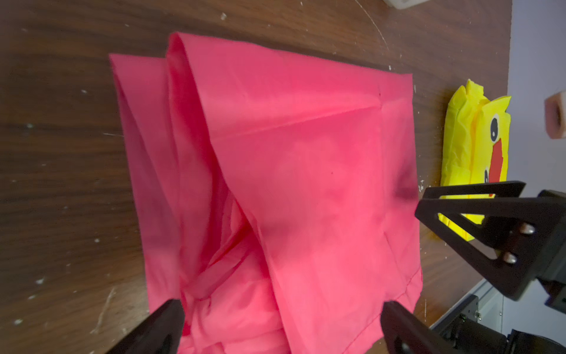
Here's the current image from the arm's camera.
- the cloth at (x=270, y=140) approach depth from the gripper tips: 60 mm.
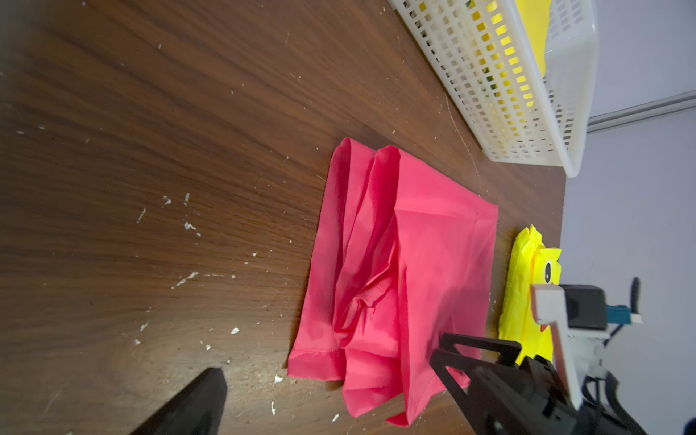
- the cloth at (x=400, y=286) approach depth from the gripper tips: 117 mm.
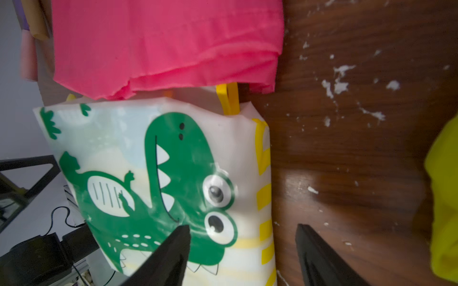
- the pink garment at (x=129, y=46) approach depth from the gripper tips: 53 mm.
